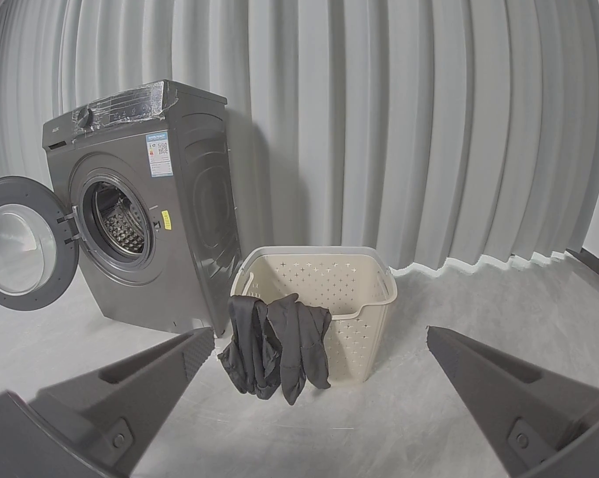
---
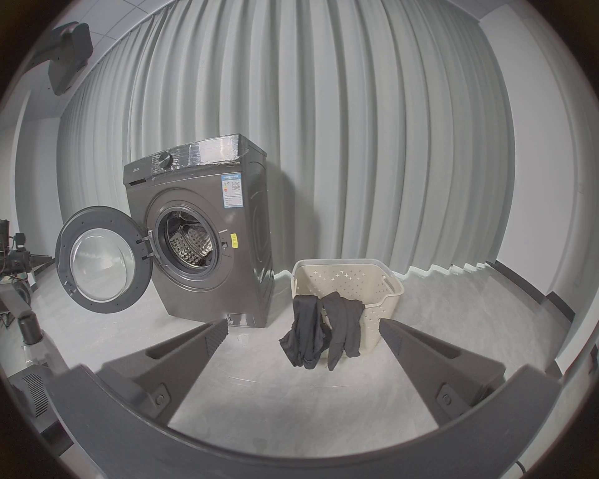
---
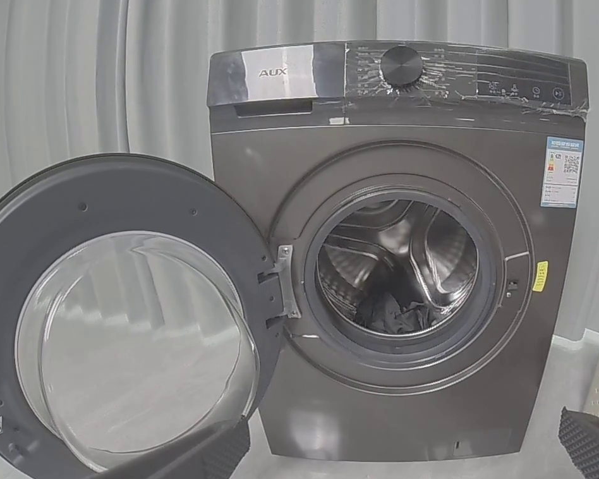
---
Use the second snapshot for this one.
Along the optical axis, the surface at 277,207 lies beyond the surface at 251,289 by 404 mm.
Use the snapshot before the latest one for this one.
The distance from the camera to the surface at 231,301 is 672 mm.
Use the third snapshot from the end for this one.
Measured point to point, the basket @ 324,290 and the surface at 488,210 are 923 mm apart.
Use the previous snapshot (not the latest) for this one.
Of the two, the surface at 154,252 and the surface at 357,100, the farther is the surface at 357,100.
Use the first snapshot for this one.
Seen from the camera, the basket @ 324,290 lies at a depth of 753 mm.
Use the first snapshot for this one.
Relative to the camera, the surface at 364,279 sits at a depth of 700 mm.
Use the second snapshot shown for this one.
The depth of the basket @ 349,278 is 717 mm.
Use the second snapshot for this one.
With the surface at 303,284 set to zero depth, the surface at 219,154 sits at -260 mm.
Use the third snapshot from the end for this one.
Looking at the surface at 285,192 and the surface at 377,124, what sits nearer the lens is the surface at 377,124.
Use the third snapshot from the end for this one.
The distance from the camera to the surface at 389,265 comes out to 1134 mm.
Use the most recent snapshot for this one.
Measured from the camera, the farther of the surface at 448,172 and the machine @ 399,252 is the machine @ 399,252.
